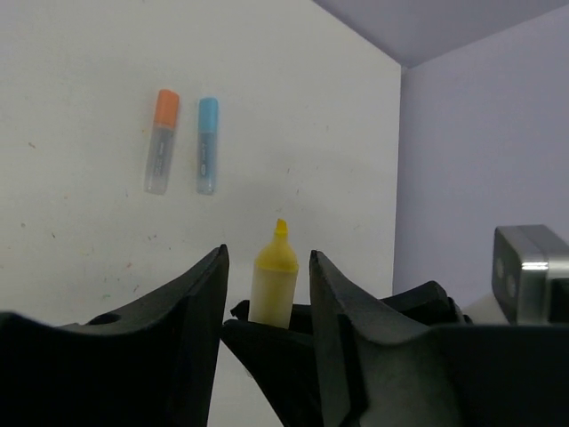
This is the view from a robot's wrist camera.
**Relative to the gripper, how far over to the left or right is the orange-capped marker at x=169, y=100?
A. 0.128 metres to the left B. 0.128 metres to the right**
A. 0.128 metres to the left

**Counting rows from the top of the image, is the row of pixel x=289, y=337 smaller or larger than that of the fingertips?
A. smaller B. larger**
B. larger

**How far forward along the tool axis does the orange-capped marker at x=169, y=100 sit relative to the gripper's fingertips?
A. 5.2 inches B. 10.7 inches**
B. 10.7 inches

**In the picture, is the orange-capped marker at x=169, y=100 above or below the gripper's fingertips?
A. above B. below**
A. above

